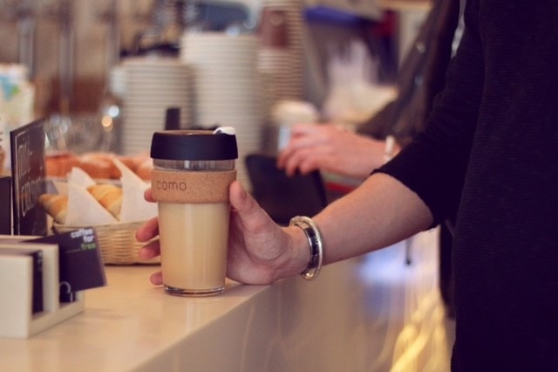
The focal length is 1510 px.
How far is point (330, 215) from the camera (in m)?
1.741
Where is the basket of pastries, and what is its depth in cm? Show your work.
Pixel: (102, 211)
Edge pixels: (56, 188), (158, 261)
Size in pixels = sqrt((158 - 56)^2 + (261 - 188)^2) = 125 px
True size ≈ 14.5 cm
Distance from the camera = focal length * true size / size in pixels = 1510 * 14.5 / 125 = 175.2 cm
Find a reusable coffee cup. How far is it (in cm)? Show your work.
Pixel: (193, 208)
Edge pixels: (193, 295), (194, 131)
Size in pixels = sqrt((194 - 193)^2 + (295 - 131)^2) = 164 px
True size ≈ 16.8 cm
Distance from the camera = focal length * true size / size in pixels = 1510 * 16.8 / 164 = 154.7 cm
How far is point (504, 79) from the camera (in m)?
1.626
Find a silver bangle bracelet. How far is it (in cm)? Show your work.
Pixel: (312, 244)
Edge pixels: (304, 216), (316, 277)
Size in pixels = sqrt((316 - 304)^2 + (277 - 216)^2) = 62 px
True size ≈ 7.0 cm
Distance from the camera = focal length * true size / size in pixels = 1510 * 7.0 / 62 = 170.5 cm
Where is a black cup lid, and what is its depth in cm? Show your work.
Pixel: (193, 145)
Edge pixels: (151, 144), (236, 147)
Size in pixels = sqrt((236 - 151)^2 + (147 - 144)^2) = 85 px
True size ≈ 8.6 cm
Distance from the camera = focal length * true size / size in pixels = 1510 * 8.6 / 85 = 152.8 cm
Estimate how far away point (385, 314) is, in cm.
226.6
